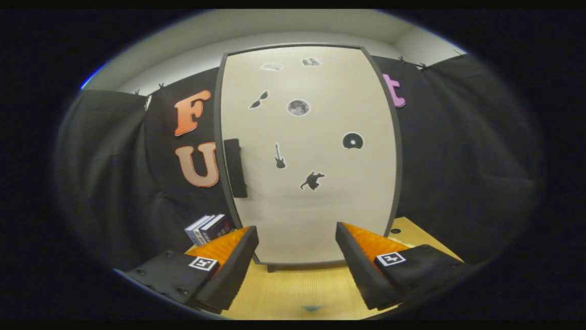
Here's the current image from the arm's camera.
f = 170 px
| camera depth of pixel (345, 275) | 434 mm |
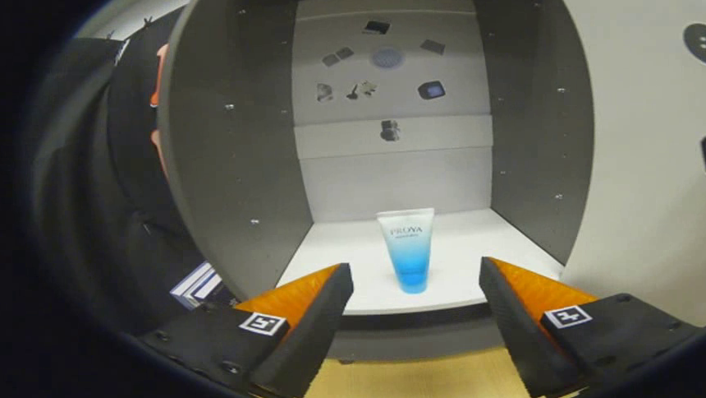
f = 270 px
| camera depth of the white cabinet shelf located at (455, 256) | 352 mm |
